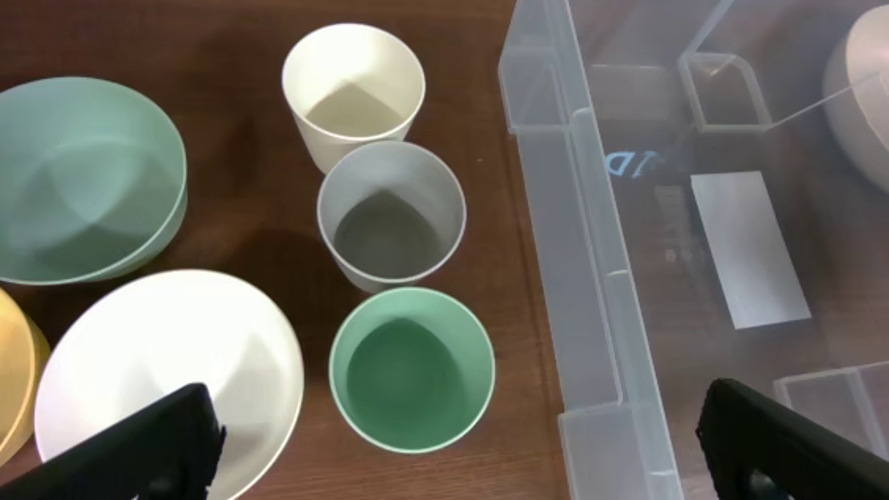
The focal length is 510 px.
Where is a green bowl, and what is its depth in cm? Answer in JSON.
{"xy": [73, 156], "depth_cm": 31.4}
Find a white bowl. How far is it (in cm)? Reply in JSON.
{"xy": [185, 328], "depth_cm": 28.9}
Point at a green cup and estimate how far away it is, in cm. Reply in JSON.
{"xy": [412, 355], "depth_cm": 31.7}
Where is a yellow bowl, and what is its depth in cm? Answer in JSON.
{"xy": [2, 344], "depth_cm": 27.4}
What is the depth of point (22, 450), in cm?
26.6
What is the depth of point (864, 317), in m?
0.411
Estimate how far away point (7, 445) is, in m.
0.228
